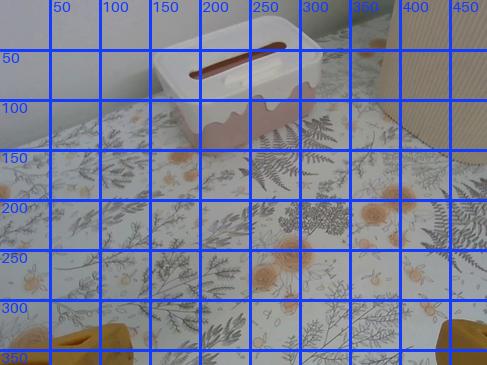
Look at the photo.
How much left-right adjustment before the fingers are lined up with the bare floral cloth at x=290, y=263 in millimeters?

10 millimeters right, approximately.

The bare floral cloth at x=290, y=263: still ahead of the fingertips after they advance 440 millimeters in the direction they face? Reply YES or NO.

NO

